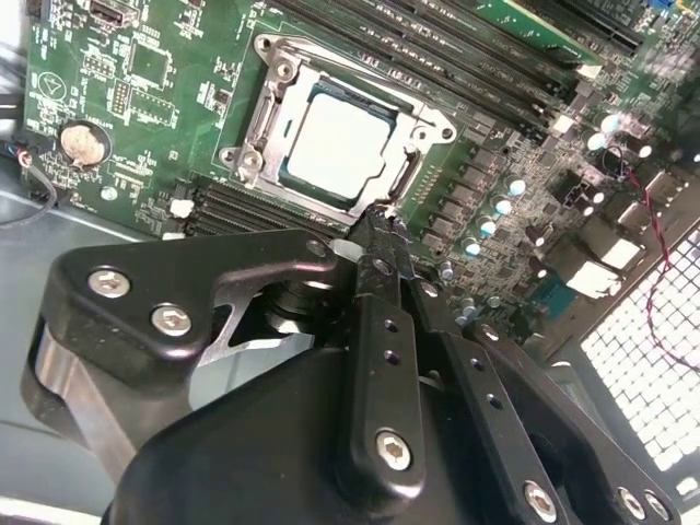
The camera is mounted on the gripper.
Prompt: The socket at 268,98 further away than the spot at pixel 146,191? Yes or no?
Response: no

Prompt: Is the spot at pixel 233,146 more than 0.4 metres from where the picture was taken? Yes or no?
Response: no

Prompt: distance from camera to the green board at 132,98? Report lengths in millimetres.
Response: The camera is 203 millimetres from the green board at 132,98.

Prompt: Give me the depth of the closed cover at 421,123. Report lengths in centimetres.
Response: It's 20.4 centimetres away.

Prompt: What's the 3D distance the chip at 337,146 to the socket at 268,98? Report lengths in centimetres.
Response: Somewhere around 3.8 centimetres.

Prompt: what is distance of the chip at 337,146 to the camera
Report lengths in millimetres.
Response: Its depth is about 207 millimetres.

